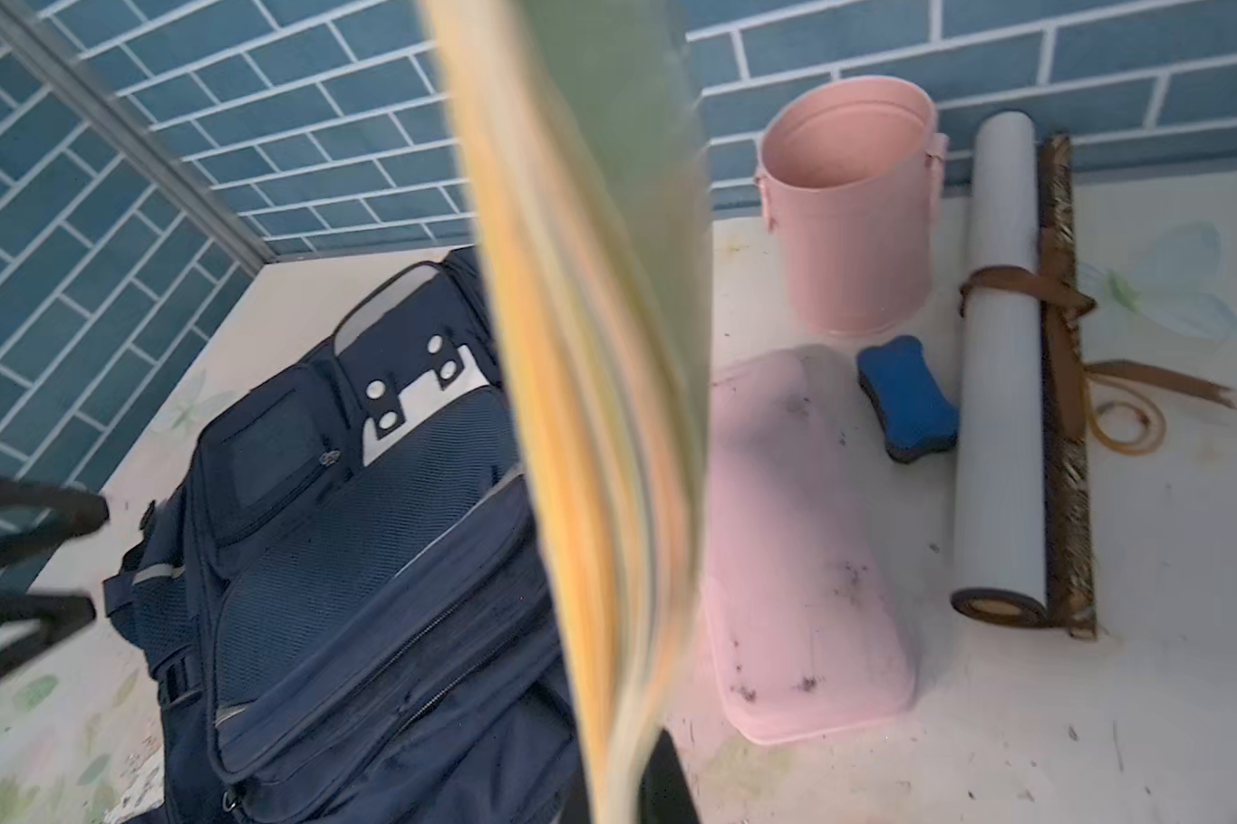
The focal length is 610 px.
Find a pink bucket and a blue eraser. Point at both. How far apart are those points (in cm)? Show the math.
Pink bucket: at (846, 209), depth ≈ 33.6 cm
Blue eraser: at (907, 399), depth ≈ 35.0 cm
Difference in the image plane ≈ 10.5 cm
Depth difference = 35.0 − 33.6 = 1.4 cm
Total distance = √(difference in the image plane² + depth difference²) = √(10.5² + 1.4²) = 10.6 cm
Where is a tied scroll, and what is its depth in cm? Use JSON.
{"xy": [1002, 369], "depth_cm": 32.8}
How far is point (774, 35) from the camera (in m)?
0.43
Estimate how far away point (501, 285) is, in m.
0.07
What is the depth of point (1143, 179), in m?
0.40
